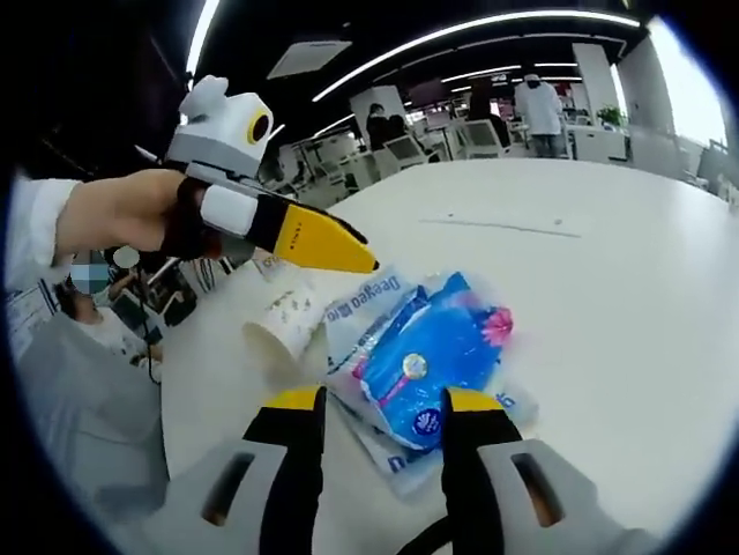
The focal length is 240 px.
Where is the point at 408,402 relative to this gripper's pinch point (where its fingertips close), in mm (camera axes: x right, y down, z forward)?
(7, 26, 20)

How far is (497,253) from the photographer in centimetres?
28.9

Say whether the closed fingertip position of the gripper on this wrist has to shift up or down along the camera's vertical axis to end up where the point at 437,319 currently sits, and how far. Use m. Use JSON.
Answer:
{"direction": "up", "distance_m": 0.025}

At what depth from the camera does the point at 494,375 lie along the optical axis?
0.502 feet

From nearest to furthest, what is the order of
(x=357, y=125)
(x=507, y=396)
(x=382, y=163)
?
(x=507, y=396) < (x=382, y=163) < (x=357, y=125)

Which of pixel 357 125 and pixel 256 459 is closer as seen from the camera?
pixel 256 459

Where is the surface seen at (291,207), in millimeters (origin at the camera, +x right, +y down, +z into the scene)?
(-42, -34, 105)

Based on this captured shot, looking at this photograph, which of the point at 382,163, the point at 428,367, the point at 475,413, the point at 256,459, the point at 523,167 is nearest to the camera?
the point at 256,459

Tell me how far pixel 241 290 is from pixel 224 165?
1.342 ft

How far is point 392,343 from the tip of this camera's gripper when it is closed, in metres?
0.042

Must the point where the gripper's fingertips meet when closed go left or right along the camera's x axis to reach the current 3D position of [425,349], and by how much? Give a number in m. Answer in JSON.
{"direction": "right", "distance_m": 0.022}

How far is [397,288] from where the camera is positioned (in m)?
0.273

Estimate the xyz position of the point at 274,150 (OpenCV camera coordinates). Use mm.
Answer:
(-2486, -3041, 4713)

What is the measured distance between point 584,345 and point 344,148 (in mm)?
5731

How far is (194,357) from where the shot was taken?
1.029 ft

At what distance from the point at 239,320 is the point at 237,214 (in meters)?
0.333

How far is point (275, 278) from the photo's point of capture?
0.286 metres

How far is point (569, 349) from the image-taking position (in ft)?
0.488

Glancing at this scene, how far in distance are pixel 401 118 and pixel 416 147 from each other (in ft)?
1.323

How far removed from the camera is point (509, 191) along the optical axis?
1.496ft

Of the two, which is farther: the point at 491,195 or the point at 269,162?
the point at 269,162

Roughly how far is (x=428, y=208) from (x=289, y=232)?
43.7 cm

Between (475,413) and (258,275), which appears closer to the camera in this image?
(475,413)

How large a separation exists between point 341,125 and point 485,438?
6.016 metres

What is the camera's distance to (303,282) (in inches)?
12.36

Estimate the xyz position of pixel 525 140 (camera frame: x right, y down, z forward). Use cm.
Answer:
(169.8, -164.5, 212.6)

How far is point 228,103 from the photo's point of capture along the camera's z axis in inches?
4.37
